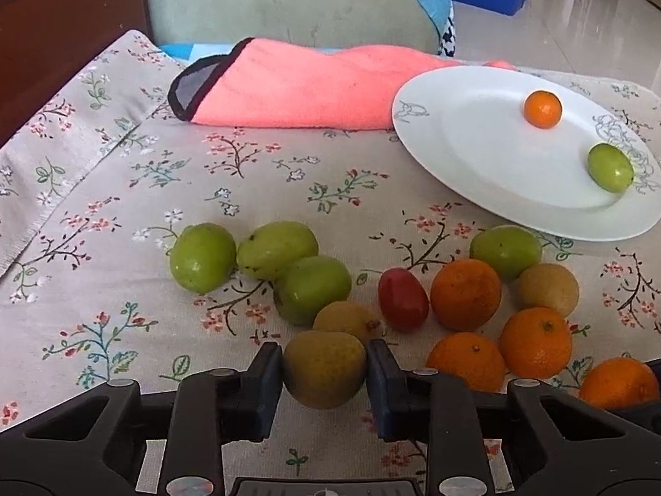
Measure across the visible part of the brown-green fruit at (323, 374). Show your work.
Physical span ~ 2.4 cm
Opposite edges: (321, 409), (326, 332)
Span in pixels = sqrt((326 - 321)**2 + (409 - 332)**2) = 77 px
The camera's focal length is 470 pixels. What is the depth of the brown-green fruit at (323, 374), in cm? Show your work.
Depth = focal length * physical span / span in pixels = 470 * 2.4 / 77 = 14.6 cm
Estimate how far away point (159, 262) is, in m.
0.229
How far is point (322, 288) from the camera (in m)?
0.193
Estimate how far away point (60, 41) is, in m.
0.304
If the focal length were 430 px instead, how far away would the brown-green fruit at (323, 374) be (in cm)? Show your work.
Depth = focal length * physical span / span in pixels = 430 * 2.4 / 77 = 13.4 cm
